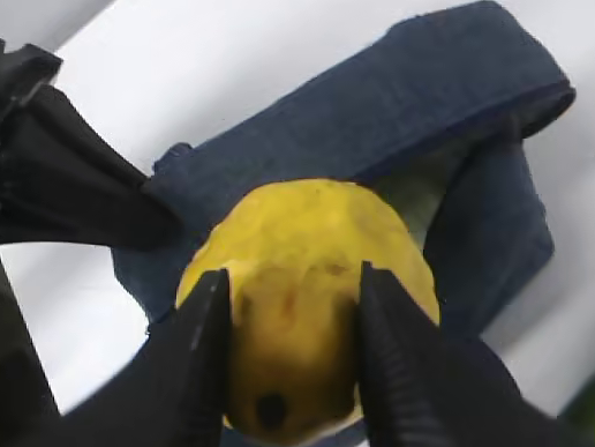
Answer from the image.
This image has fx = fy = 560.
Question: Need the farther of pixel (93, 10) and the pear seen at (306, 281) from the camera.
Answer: pixel (93, 10)

